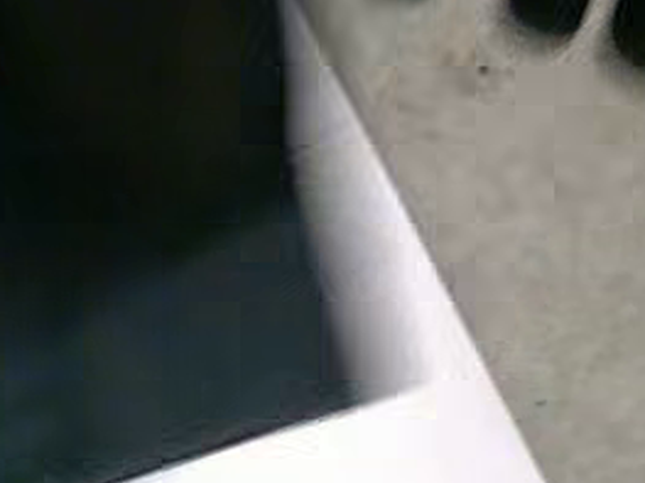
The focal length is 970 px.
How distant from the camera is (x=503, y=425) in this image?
536 millimetres

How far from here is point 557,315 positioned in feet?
1.79

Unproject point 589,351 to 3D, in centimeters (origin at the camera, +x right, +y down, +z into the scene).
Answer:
(15.2, 6.3, 54.2)

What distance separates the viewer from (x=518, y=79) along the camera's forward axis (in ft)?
1.74

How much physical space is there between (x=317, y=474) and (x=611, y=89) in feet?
0.98

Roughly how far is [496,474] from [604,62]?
0.745ft

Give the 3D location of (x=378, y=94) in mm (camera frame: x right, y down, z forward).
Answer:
(33, -85, 557)

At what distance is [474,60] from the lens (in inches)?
21.11

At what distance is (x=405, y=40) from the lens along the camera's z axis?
547mm

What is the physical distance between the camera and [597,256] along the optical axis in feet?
1.74

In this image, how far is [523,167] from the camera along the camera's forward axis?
53.7cm

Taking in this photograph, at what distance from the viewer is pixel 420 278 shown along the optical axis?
0.52 metres

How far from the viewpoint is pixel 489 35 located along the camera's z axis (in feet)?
1.74

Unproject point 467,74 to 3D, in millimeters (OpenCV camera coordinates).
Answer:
(82, -95, 539)

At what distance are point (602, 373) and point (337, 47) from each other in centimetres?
24.2
